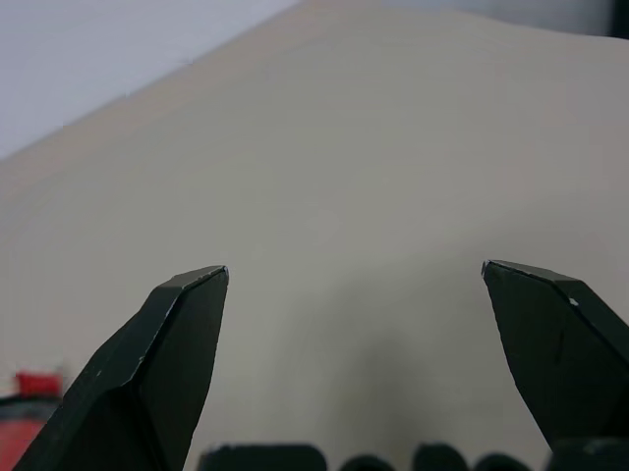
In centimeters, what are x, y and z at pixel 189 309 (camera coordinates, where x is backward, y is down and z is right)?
(-7.5, 1.4, -2.3)

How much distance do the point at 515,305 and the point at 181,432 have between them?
0.248 ft

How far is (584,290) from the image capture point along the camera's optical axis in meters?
0.07

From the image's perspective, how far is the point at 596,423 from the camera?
6.4cm

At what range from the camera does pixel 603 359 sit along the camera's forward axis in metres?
0.06

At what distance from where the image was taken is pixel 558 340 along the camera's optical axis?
2.87 inches

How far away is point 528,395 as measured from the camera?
0.08 meters

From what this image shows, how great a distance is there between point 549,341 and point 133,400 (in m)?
0.08

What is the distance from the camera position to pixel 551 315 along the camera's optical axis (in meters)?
0.07

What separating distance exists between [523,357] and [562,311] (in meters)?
0.02

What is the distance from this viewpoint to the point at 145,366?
6.1 cm

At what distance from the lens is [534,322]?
81 millimetres

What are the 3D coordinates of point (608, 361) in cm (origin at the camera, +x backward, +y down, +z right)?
(-6.2, 2.0, 4.8)

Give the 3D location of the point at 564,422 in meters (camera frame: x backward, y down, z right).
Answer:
(-0.071, 0.035, 0.047)

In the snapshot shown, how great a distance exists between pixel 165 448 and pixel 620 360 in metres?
0.07

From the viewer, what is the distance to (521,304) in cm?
8.6
